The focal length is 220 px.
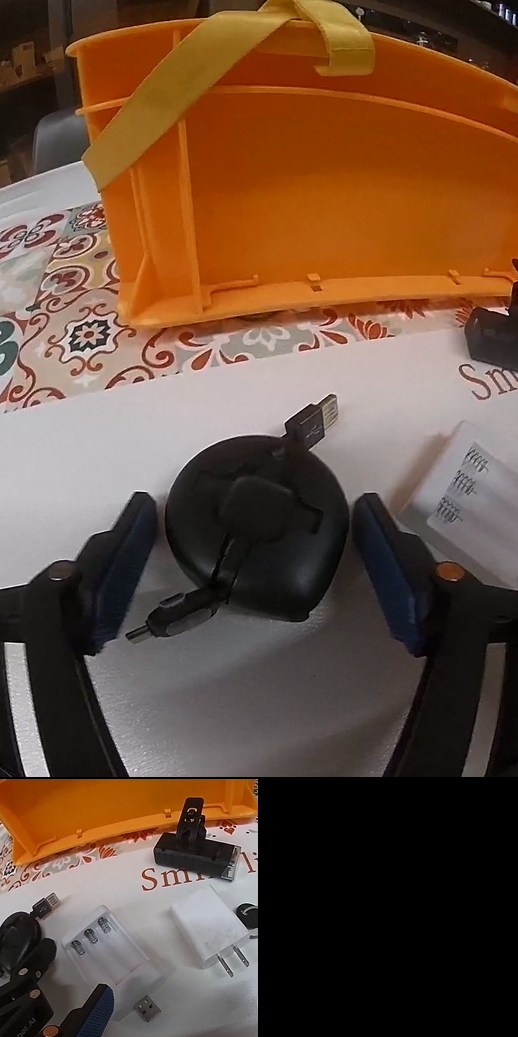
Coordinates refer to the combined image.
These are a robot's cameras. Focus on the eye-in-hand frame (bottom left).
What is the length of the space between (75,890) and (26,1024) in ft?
0.44

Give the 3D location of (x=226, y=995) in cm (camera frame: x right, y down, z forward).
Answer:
(6.3, 5.8, 12.7)

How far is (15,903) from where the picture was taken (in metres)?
0.23

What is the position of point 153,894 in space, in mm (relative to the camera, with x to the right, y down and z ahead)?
(20, -11, 183)

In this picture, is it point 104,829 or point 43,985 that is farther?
point 104,829

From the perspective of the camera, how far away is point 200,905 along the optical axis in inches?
5.56

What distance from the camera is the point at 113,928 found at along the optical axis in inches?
6.62

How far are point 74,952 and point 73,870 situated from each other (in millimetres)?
95

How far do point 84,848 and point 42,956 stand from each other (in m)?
0.13

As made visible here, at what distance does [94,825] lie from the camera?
0.22m

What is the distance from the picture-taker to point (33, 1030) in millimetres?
107

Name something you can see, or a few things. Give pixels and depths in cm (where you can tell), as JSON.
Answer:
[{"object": "white plug charger", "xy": [211, 928], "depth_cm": 13.0}, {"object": "small USB dongle", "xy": [147, 1008], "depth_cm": 13.5}, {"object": "reel", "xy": [16, 939], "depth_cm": 17.3}, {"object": "black bike light", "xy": [196, 857], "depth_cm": 16.5}, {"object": "clear battery holder", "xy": [111, 946]}]

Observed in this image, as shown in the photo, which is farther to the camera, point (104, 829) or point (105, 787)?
point (104, 829)

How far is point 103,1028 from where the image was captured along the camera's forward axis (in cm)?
9.7

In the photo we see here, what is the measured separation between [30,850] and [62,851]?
0.04 meters

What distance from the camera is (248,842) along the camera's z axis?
185 millimetres

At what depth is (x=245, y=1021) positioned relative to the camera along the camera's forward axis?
0.11 meters
